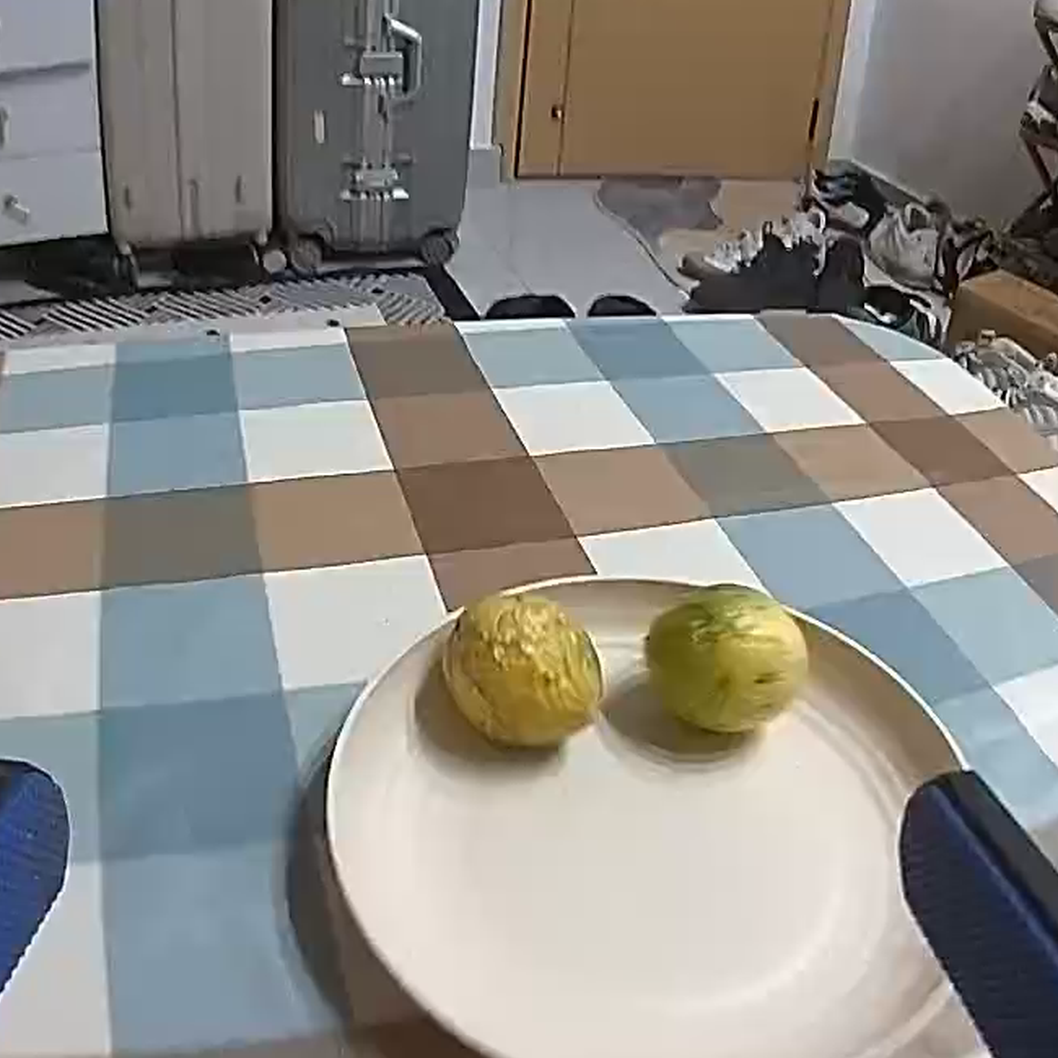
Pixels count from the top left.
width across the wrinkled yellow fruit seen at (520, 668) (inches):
2
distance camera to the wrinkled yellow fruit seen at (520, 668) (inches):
12
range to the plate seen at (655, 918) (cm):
27
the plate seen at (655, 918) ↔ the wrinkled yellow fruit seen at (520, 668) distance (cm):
9
